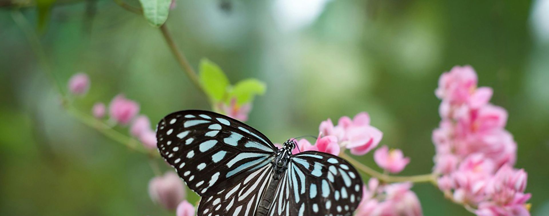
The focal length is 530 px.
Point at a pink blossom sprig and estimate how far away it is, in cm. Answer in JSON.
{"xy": [476, 148], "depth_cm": 20.4}
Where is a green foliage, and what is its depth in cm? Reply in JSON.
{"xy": [224, 86], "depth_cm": 20.3}
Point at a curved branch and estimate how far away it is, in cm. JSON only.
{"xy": [387, 177], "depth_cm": 19.5}
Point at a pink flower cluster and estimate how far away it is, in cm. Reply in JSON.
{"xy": [343, 136], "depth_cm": 16.1}
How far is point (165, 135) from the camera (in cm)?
15.1
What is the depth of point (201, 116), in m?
0.151
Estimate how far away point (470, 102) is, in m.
0.200
